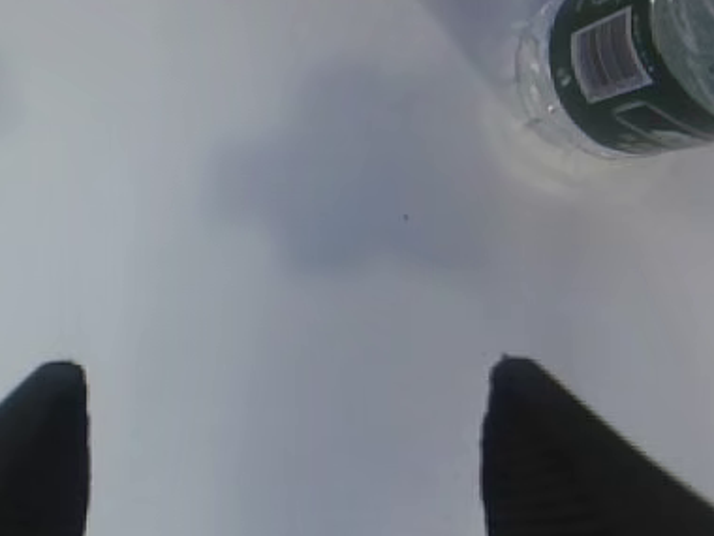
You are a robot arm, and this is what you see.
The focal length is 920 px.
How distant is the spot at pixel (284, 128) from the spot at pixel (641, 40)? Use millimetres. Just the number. 104
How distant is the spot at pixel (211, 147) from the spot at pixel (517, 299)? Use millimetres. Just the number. 109
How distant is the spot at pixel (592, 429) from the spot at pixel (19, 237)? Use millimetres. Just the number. 196
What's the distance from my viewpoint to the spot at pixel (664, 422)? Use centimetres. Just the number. 31.7
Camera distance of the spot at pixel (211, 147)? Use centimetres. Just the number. 27.2
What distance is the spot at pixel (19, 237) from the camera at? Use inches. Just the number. 10.1
